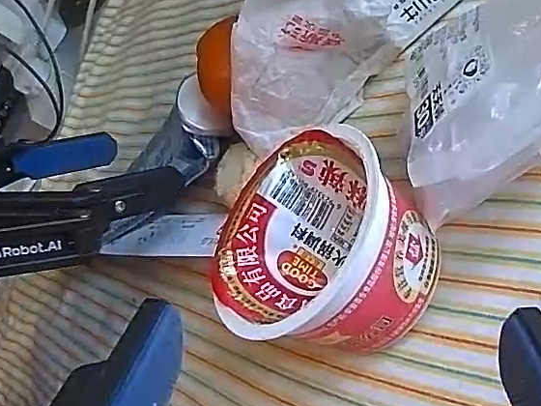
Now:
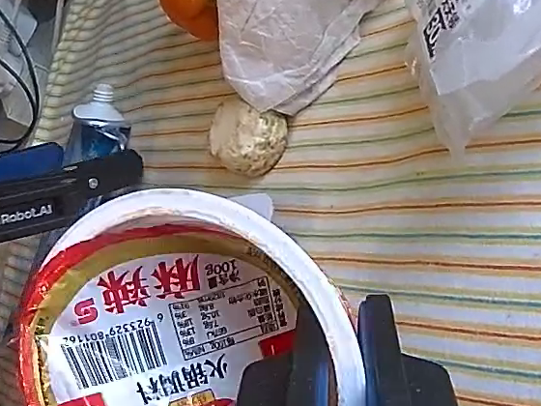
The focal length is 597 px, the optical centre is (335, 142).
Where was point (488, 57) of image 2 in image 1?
[462, 158]
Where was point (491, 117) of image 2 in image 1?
[463, 208]
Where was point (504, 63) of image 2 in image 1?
[476, 163]
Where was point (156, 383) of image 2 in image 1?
out of view
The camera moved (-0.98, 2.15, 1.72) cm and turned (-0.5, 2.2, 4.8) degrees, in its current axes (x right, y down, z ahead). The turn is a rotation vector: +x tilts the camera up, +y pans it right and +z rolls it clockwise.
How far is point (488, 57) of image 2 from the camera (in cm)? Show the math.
In image 1: (462, 158)
Lens distortion: small
Corrected for the turn = (462, 158) rotated by (0.5, -2.2, -4.8) degrees = (439, 143)
Shift in y = 143 - 57 = 86 px
Pixels from centre = 143 - 142 = 1 px
Depth = (focal length · move down - pixels from centre · move ahead) / shift = (597 · 2.15 - 1 · 1.72) / 86 = (1283.55 - 1.72) / 86 = 1281.83 / 86 = 14.9 cm
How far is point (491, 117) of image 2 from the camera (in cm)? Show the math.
In image 1: (463, 208)
Lens distortion: small
Corrected for the turn = (463, 208) rotated by (0.5, -2.2, -4.8) degrees = (444, 192)
Shift in y = 192 - 117 = 75 px
Pixels from centre = 192 - 142 = 50 px
Depth = (focal length · move down - pixels from centre · move ahead) / shift = (597 · 2.15 - 50 · 1.72) / 75 = (1283.55 - 86) / 75 = 1197.55 / 75 = 16.0 cm
